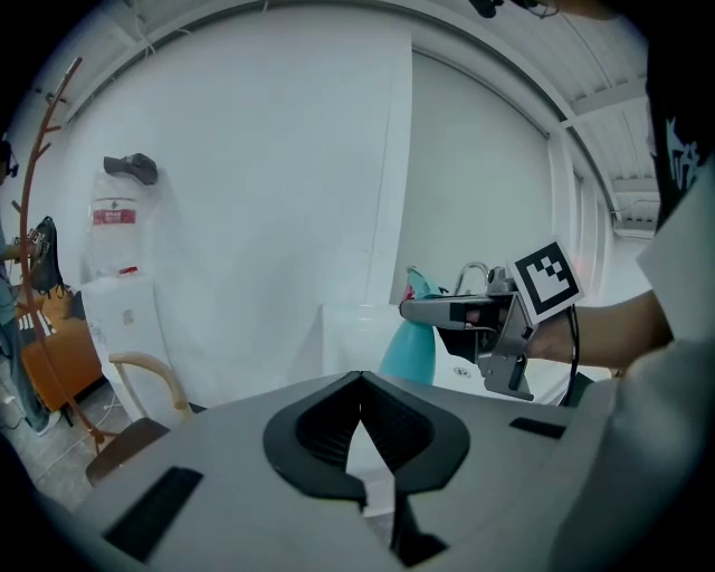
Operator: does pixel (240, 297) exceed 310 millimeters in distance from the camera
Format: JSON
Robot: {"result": true}
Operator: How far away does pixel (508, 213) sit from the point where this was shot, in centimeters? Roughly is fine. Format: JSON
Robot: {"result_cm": 82}
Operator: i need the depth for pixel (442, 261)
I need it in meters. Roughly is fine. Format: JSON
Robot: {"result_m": 0.81}
